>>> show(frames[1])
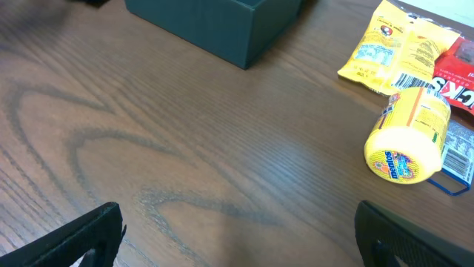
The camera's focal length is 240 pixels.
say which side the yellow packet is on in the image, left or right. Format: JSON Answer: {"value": "right"}
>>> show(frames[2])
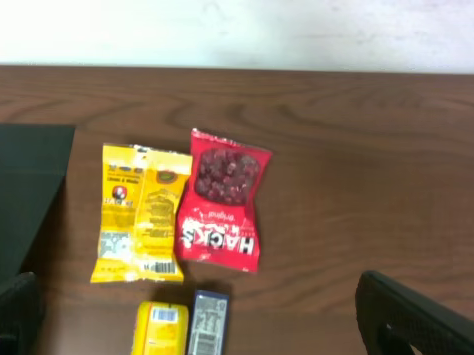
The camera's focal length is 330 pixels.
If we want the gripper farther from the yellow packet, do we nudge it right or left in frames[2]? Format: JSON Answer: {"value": "right"}
